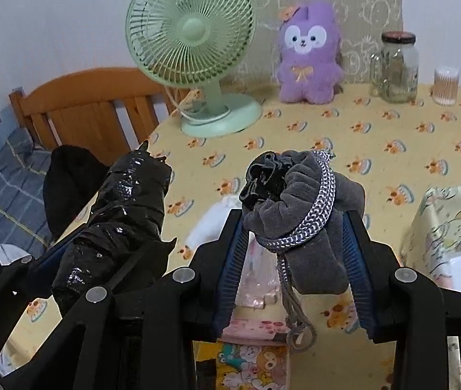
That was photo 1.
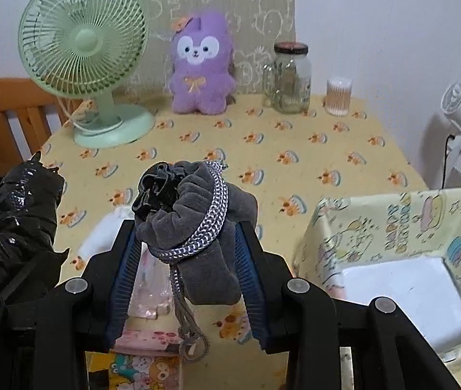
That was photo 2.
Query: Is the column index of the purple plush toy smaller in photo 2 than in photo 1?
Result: yes
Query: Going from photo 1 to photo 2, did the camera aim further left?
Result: no
